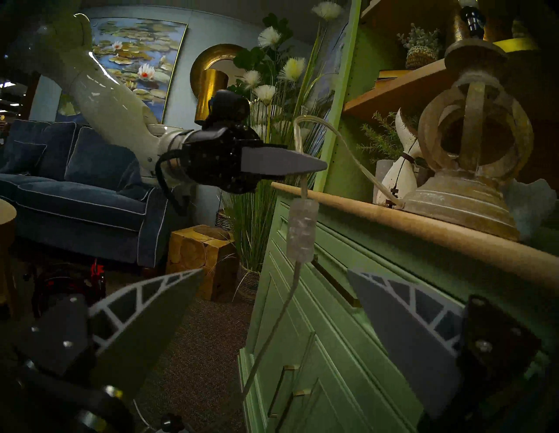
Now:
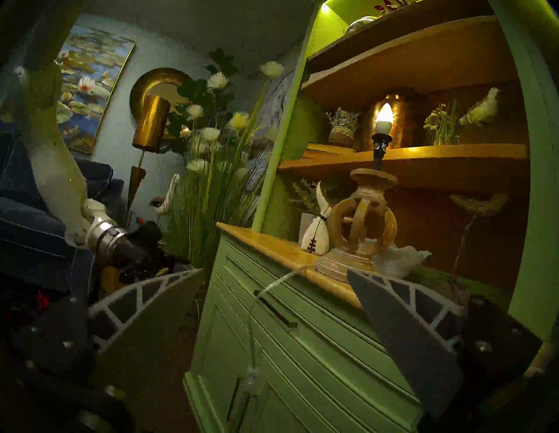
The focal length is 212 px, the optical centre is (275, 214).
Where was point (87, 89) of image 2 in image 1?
[147, 76]
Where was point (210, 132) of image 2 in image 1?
[264, 89]
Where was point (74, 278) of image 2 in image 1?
[140, 249]
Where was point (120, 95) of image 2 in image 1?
[180, 77]
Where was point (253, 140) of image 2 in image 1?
[317, 100]
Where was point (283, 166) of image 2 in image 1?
[350, 106]
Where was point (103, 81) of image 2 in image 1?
[162, 66]
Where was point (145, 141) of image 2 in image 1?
[206, 116]
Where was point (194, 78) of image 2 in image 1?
[249, 48]
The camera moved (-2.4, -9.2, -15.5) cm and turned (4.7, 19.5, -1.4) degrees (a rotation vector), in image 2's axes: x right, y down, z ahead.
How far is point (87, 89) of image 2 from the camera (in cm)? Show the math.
Match in image 1: (147, 76)
Lens distortion: too large to triangulate
Depth ≈ 157.5 cm
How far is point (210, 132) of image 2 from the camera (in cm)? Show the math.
Match in image 1: (264, 89)
Lens distortion: too large to triangulate
Depth ≈ 117.1 cm
